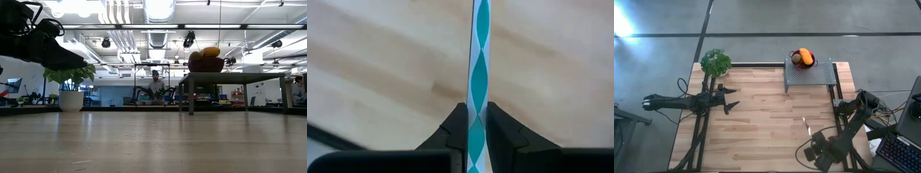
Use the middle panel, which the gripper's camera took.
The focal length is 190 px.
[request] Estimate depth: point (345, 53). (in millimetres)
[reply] Its depth is about 199 millimetres.
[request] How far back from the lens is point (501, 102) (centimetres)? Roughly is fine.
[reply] Somewhere near 19 centimetres.
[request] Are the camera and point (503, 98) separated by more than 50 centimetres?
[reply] no
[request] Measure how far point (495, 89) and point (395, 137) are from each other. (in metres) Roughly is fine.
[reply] Best guess: 0.13 metres.
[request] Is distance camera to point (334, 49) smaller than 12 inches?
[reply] yes
